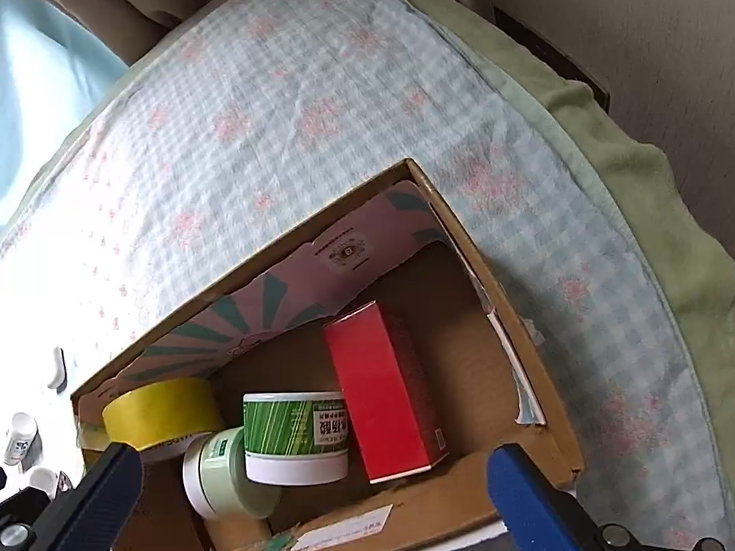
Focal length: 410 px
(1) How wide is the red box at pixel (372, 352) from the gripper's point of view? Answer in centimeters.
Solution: 5.2 cm.
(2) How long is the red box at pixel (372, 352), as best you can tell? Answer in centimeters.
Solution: 10.4 cm.
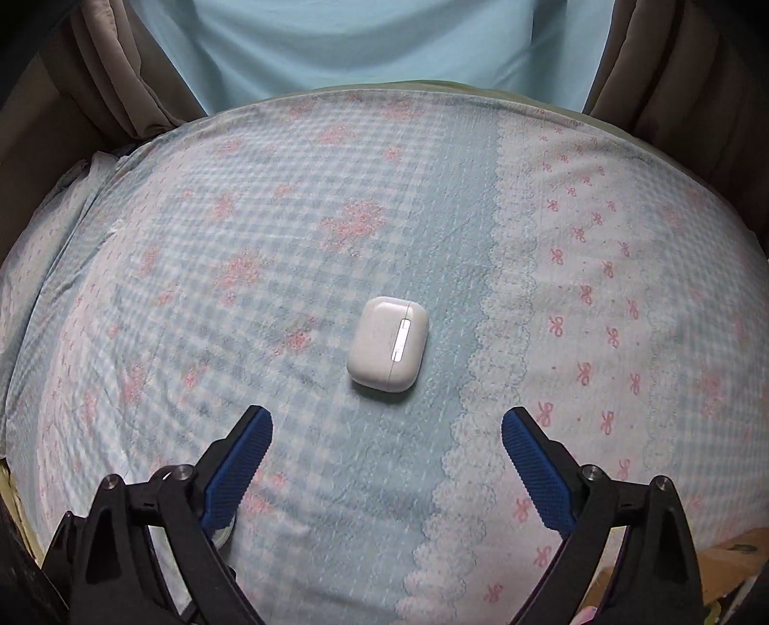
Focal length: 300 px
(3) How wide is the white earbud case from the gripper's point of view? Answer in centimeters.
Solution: 4.2 cm.
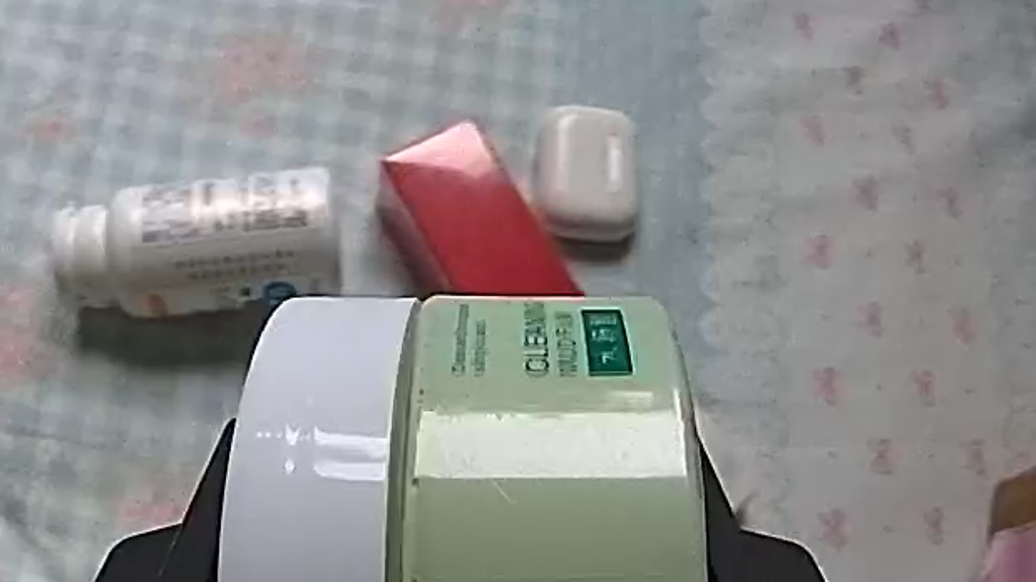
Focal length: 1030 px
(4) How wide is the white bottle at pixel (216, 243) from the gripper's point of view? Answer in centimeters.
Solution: 4.6 cm.
